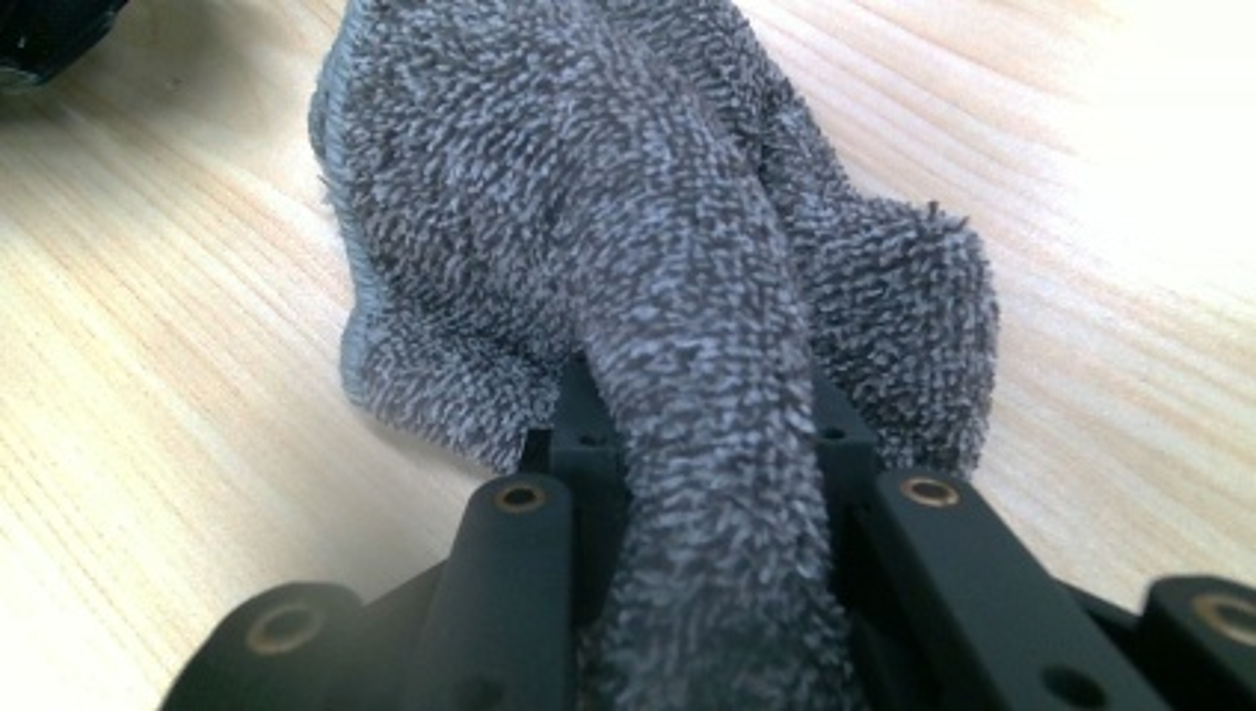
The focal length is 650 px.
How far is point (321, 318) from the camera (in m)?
0.126
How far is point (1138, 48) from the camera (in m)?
0.148
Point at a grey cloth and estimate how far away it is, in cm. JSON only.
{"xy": [623, 223], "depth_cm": 8.5}
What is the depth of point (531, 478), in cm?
7.5
